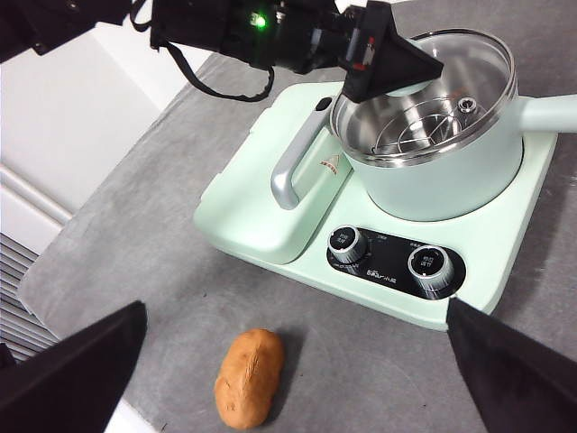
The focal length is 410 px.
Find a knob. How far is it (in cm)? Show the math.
Position in the image: (347, 244)
Endpoints: (334, 230), (359, 258)
Apparent span = sqrt((359 - 334)^2 + (258 - 230)^2) = 38 px
Physical span: about 3.7 cm
Depth = focal length * physical span / apparent span = 410 * 3.7 / 38 = 39.9 cm
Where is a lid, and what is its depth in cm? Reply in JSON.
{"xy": [391, 134], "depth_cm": 39.7}
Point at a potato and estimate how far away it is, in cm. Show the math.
Position in the image: (249, 374)
Endpoints: (221, 368), (277, 388)
Apparent span = sqrt((277 - 221)^2 + (388 - 368)^2) = 59 px
Physical span: about 5.9 cm
Depth = focal length * physical span / apparent span = 410 * 5.9 / 59 = 41.0 cm
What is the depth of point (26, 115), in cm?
133.8
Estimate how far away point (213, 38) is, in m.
0.31
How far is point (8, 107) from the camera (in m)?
1.30
